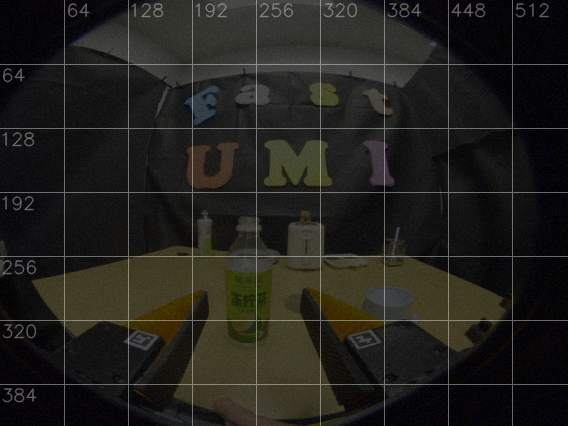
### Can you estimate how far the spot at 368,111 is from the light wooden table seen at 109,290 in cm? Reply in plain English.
The estimated distance from the spot at 368,111 to the light wooden table seen at 109,290 is 147.6 cm.

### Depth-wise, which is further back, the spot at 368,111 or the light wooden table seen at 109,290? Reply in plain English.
Of the spot at 368,111 and the light wooden table seen at 109,290, the one with the larger depth is the spot at 368,111.

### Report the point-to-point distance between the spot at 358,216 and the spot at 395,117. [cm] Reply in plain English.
The straight-line distance between the spot at 358,216 and the spot at 395,117 is 80.8 cm.

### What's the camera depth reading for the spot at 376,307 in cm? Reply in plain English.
The distance between the lens and the spot at 376,307 is 18.7 cm.

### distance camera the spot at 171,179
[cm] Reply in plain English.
The z-distance from the camera to the spot at 171,179 is 90.1 cm.

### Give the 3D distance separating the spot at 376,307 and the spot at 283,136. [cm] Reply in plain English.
The vector from the spot at 376,307 to the spot at 283,136 has a length of 98.7 cm.

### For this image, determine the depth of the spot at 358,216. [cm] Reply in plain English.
Along the camera's viewing axis, the spot at 358,216 is 88.5 cm out.

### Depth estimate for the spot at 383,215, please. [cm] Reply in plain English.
The spot at 383,215 has a depth from the camera of 88.1 cm.

